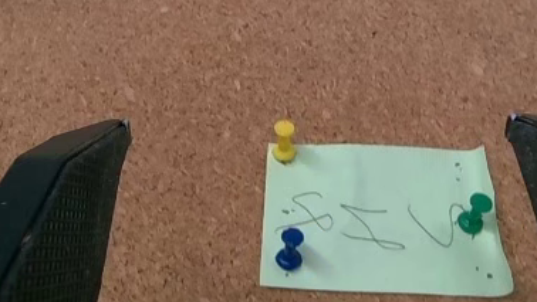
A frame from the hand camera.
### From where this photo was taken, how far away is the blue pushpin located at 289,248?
Maybe 16.8 cm.

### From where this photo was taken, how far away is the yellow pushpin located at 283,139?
Maybe 18.5 cm.

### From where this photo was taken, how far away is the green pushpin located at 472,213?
Maybe 17.2 cm.

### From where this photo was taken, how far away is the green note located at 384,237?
Maybe 17.4 cm.

